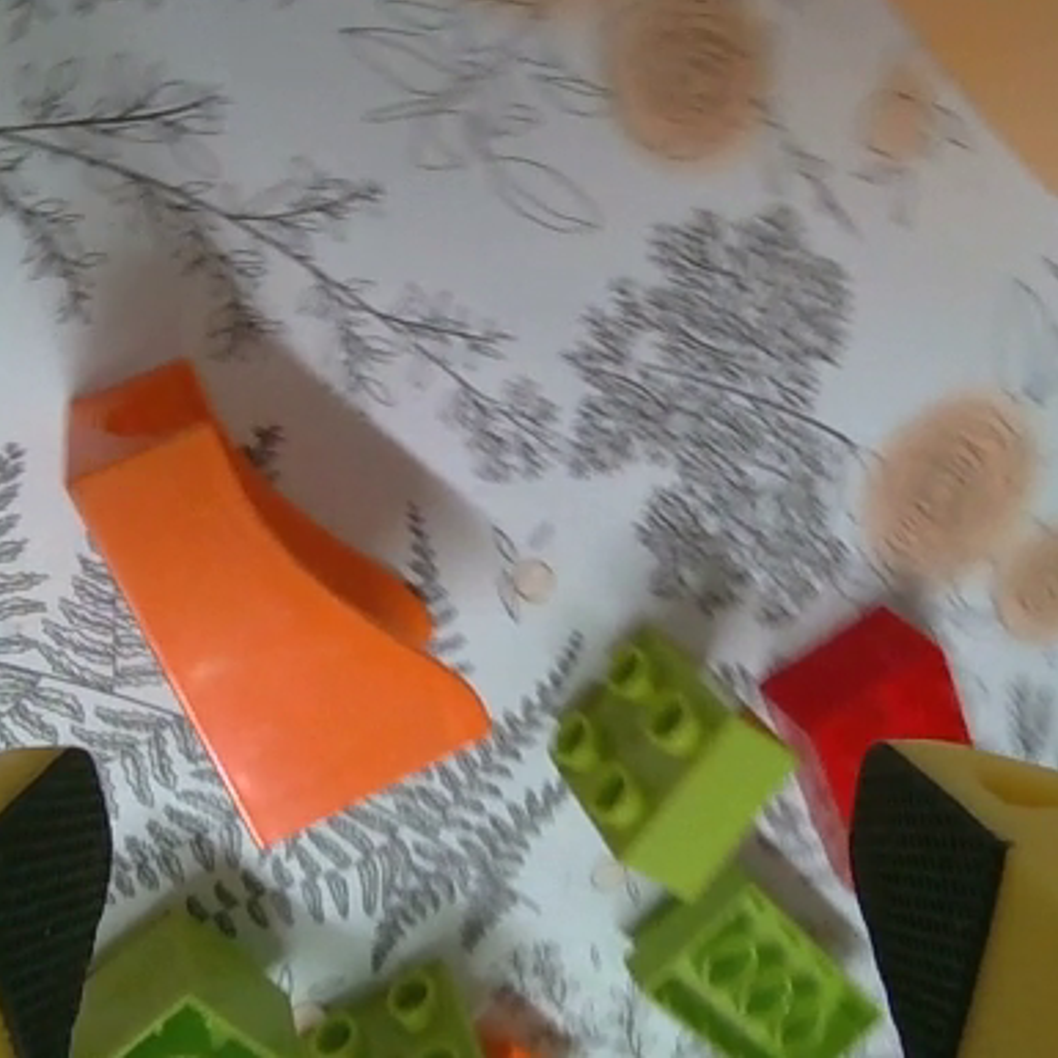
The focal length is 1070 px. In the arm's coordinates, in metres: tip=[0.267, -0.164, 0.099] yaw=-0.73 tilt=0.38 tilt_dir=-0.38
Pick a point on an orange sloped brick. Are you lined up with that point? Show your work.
Orange sloped brick: at (273, 636)
Going straight down, the gripper lands at: (298, 487)
Error right in the image ≈ -0.008 m
Error up in the image ≈ -0.012 m
Image right, in the arm's axes = (cos(yaw), sin(yaw)) = (cos(-0.73), sin(-0.73)) = (0.745, -0.667)
Image up, in the arm's axes = (-sin(yaw), cos(yaw)) = (0.667, 0.745)
Move = error right × image right + error up × image up = -0.008 × (0.745, -0.667) + (-0.012) × (0.667, 0.745) = (-0.014, -0.004) m
Goal = tip + move = (0.267, -0.164) + (-0.014, -0.004) = (0.253, -0.168) m
Distance to move = √((-0.014)² + (-0.004)²) = 0.015 m
Lined up (within 0.02 m)? 0.015 < 0.02, so yes
